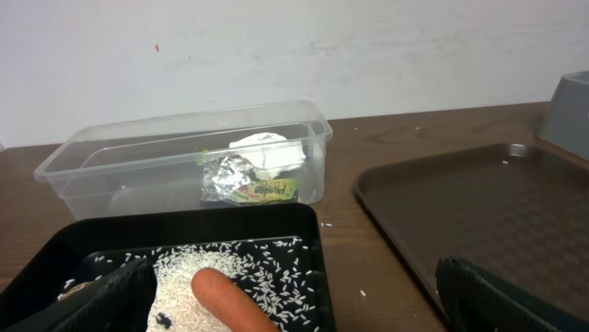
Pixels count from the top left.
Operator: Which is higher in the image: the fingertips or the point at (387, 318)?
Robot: the fingertips
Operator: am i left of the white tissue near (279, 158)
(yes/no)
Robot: no
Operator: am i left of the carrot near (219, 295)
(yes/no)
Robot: no
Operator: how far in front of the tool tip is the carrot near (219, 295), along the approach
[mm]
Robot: about 97 mm
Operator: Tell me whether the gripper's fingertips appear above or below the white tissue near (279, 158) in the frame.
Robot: below
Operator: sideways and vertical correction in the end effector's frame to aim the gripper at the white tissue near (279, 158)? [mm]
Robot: 20 mm left and 66 mm down
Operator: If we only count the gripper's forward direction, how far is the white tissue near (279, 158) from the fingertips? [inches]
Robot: about 9.2 in
